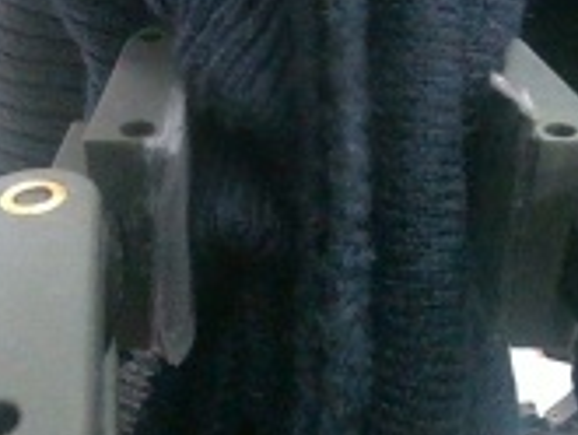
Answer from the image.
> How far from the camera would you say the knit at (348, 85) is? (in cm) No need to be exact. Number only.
9
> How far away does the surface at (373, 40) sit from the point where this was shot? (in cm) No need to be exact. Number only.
9
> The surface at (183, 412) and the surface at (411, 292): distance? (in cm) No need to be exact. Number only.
4
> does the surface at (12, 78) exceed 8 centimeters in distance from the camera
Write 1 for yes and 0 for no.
1
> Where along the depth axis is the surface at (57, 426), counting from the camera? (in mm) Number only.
53
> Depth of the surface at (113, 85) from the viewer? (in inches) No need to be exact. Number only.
4
